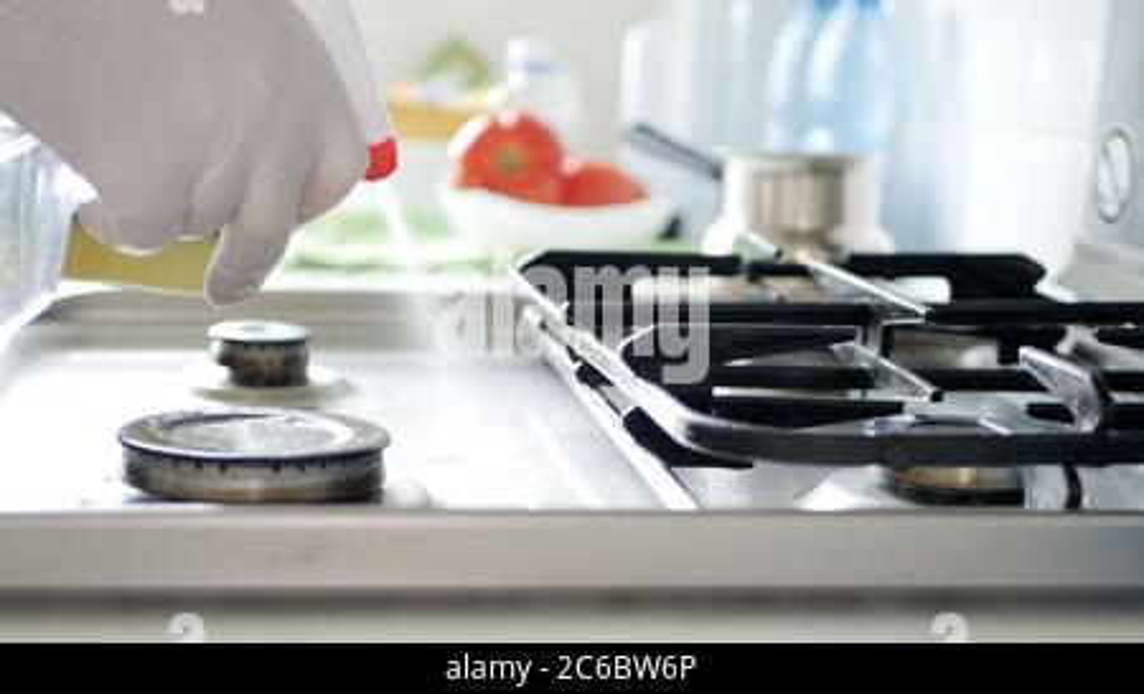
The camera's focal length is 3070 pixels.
[request] Which is the more faraway one, the burner cap at (x=255, y=456) or the bowl of vegetables?
[reply] The bowl of vegetables.
[request] What's the distance to the red tomato at (x=509, y=158) from the camera position?
[reply] About 2.3m.
[request] I want to know how far the spot at pixel (x=601, y=481) is from the camera.
[reply] About 1.4m.
